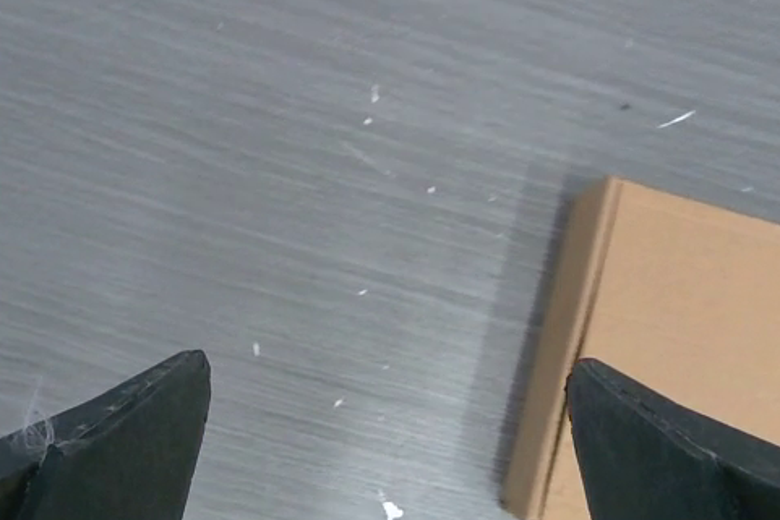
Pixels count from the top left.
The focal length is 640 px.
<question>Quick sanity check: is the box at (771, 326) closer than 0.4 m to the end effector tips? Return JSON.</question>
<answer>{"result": true}</answer>
